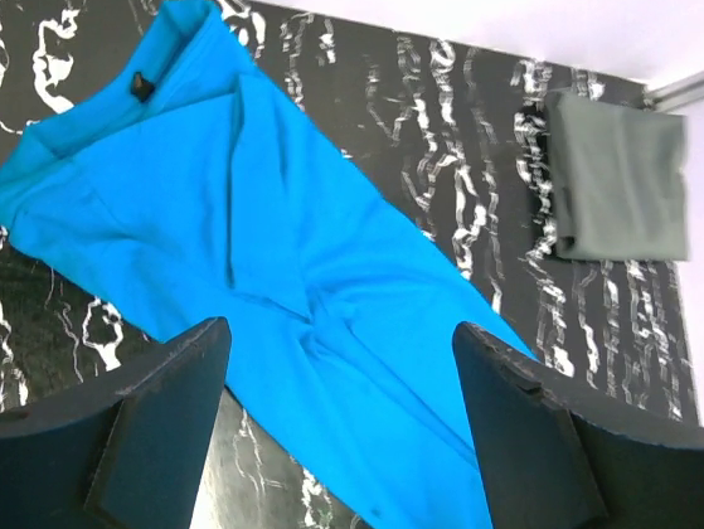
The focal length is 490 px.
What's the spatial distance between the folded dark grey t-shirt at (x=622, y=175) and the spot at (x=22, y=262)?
61.4 cm
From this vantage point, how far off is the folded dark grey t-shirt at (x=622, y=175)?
58.9 cm
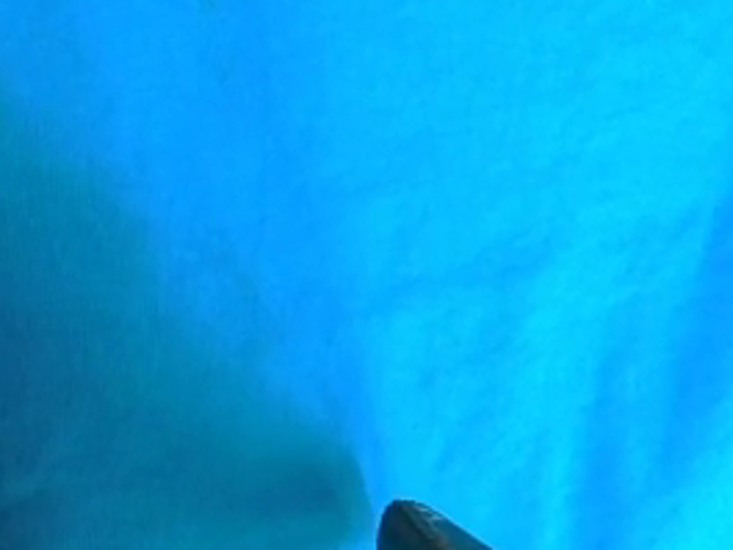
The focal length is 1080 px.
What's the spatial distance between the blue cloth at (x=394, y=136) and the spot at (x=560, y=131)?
3.5 cm
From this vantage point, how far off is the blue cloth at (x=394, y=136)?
16.6 cm
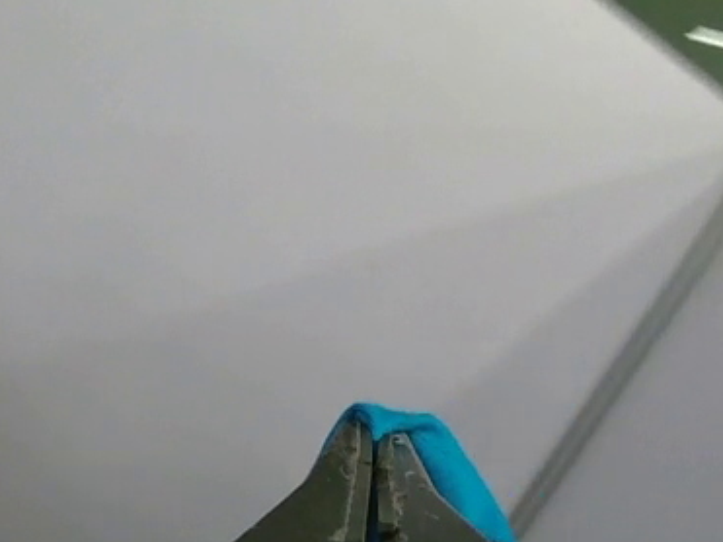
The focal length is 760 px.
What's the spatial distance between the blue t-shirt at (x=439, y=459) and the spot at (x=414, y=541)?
4.3 cm
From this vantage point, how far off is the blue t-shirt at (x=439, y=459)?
12.2 cm
